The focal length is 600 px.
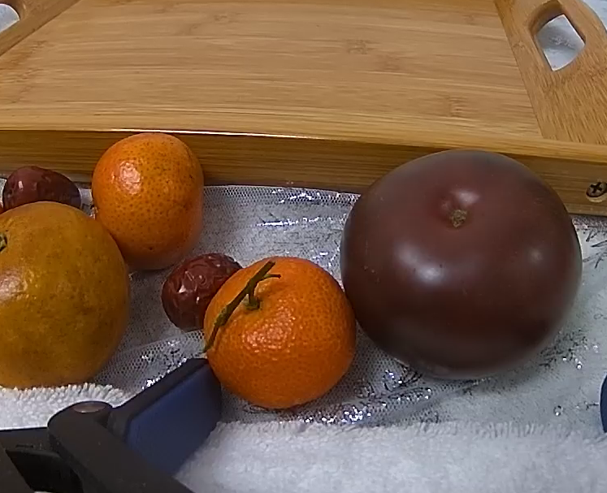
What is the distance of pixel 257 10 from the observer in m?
0.35

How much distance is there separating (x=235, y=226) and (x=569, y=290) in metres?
0.11

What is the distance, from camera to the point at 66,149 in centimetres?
20.7

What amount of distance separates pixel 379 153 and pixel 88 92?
154 millimetres

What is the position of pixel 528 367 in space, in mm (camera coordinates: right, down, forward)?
(60, 33, 154)

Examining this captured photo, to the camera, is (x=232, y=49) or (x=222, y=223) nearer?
(x=222, y=223)

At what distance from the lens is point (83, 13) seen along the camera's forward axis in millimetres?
371

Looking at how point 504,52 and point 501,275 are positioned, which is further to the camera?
point 504,52

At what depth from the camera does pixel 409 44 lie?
0.30 meters

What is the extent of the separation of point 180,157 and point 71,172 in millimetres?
62

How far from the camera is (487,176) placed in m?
0.15

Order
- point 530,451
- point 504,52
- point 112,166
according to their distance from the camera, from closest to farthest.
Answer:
point 530,451, point 112,166, point 504,52

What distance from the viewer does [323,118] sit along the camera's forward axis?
0.773ft

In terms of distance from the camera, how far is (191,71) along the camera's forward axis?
0.28 m

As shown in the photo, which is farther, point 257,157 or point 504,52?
point 504,52

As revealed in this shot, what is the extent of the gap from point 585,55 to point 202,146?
0.538ft

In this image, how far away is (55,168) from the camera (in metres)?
0.21

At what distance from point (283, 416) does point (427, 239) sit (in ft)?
0.18

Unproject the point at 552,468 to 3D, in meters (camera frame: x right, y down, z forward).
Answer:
(0.052, 0.049, 0.118)

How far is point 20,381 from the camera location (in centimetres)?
14.2

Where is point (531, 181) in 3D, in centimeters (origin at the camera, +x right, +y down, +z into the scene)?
(5.8, -1.7, 14.6)

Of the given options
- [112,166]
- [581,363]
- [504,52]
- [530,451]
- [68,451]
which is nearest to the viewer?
[68,451]

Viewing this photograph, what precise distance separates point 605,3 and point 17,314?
52.9 centimetres
